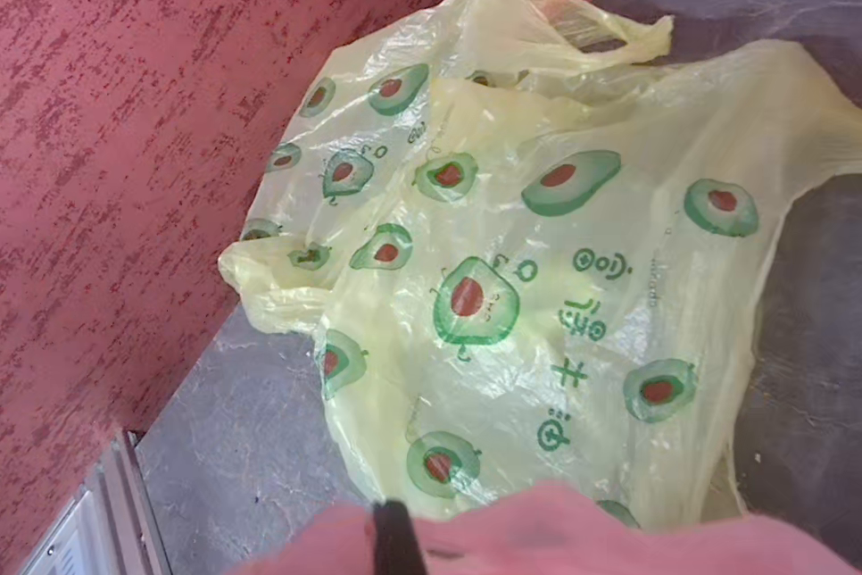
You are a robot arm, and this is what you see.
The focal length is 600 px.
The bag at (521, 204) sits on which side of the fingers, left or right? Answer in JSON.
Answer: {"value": "right"}
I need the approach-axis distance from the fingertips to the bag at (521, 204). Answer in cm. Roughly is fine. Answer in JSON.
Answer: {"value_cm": 32}
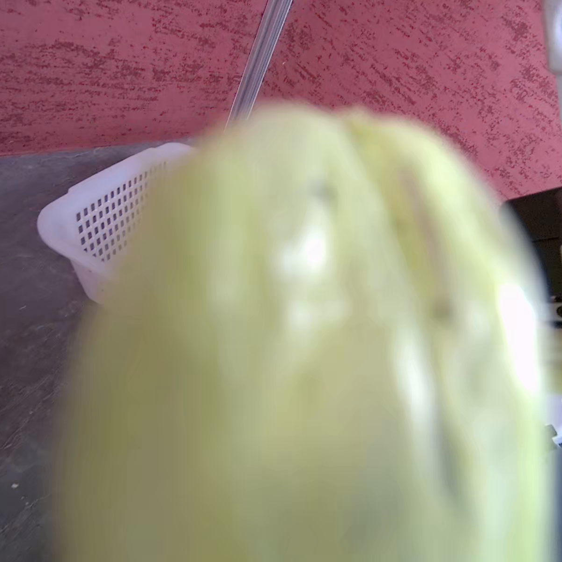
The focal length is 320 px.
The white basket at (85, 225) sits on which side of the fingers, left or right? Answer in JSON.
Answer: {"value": "left"}
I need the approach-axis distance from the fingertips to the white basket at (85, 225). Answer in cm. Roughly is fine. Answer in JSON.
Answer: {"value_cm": 26}
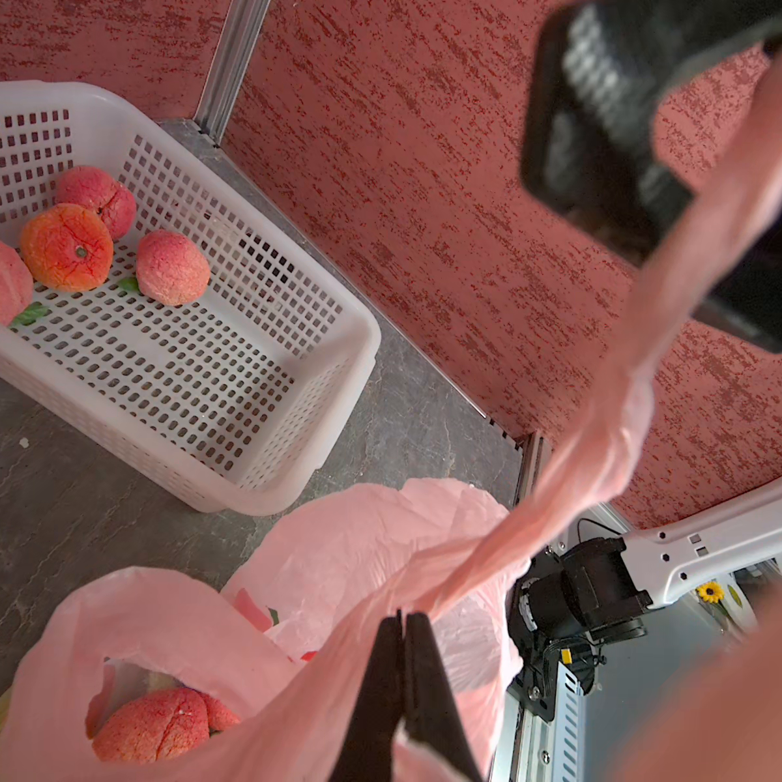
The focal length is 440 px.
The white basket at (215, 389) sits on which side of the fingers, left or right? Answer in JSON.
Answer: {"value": "left"}
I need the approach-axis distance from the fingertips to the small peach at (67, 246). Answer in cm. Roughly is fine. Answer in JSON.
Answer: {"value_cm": 30}
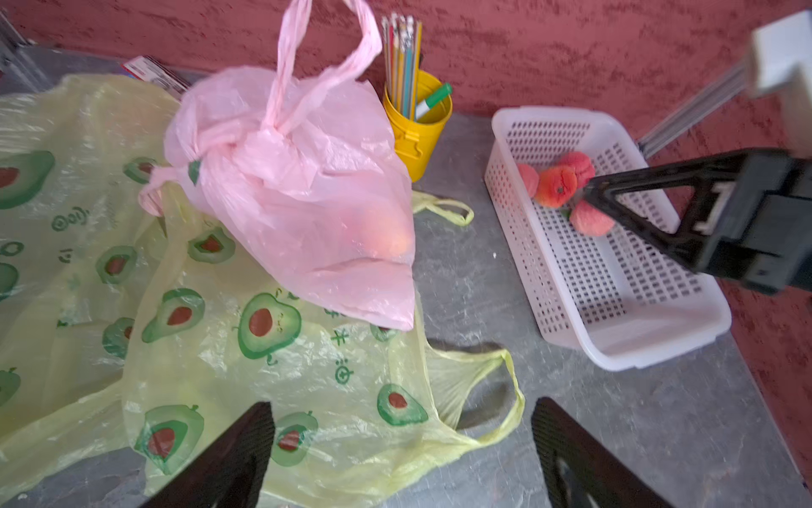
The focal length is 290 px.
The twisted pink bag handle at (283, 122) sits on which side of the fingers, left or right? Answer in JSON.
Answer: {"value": "left"}
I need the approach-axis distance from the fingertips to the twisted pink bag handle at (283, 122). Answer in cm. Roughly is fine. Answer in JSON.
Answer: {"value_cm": 14}
